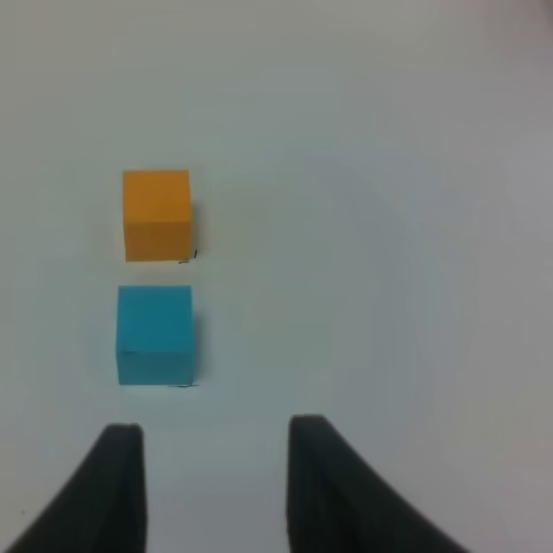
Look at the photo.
the blue matte cube at x=154, y=348 grasp width: 0.040 m
the orange cube at x=157, y=204 est. width: 0.040 m
